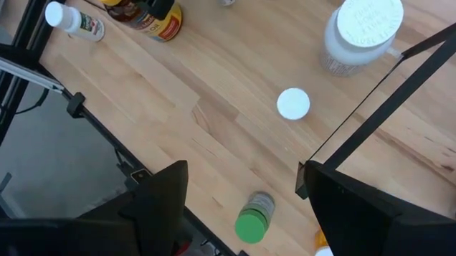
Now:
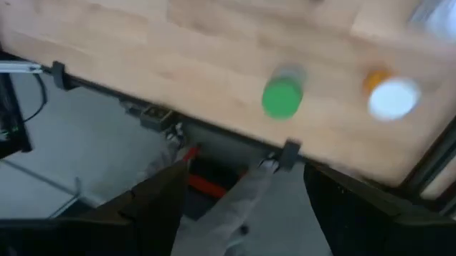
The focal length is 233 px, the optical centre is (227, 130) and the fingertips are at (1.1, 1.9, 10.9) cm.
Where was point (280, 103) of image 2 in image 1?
[248, 230]
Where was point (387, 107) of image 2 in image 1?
out of view
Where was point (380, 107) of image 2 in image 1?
out of view
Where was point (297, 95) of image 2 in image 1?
[264, 228]
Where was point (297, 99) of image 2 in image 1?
[262, 233]
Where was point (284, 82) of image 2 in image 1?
[256, 215]
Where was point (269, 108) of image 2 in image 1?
[239, 230]
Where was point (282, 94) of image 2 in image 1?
[252, 225]
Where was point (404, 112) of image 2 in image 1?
out of view
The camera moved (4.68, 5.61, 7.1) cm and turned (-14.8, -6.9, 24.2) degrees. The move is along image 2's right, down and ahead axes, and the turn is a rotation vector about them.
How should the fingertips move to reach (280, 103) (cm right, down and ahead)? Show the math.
Same point in image 1: (248, 230)
Lens distortion: small
With the camera's turn undone = (248, 230) rotated by (14.8, 6.9, -24.2) degrees = (299, 146)
Shift in y = 146 - 103 = 43 px
Pixels from centre = 146 - 130 = 16 px
Depth = (focal length × move down - pixels from centre × move ahead) / shift = (233 × 5.61 - 16 × 7.1) / 43 = (1307.13 - 113.6) / 43 = 1193.53 / 43 = 27.8 cm
Right of the camera = (x - centre x) × depth / focal length = (280 - 227) × 27.8 / 233 = 6.3 cm
Down from the camera = (y - centre y) × depth / focal length = (103 - 130) × 27.8 / 233 = -3.2 cm
From the fingertips = (right, down, depth) - fingertips = (6.3, -3.2, 27.8) - (1.1, 1.9, 10.9) = (5.2, -5.1, 16.9) cm
Between the fingers? no
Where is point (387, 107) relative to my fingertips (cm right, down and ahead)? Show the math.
Same point in image 1: out of view, so can't triangulate
Depth by eye ≈ 26.2 cm
Right of the camera ≈ 18.2 cm
Down from the camera ≈ -2.6 cm
From the fingertips = (right, down, depth) - fingertips = (18.2, -2.6, 26.2) - (1.1, 1.9, 10.9) = (17.1, -4.5, 15.3) cm
Between the fingers? no
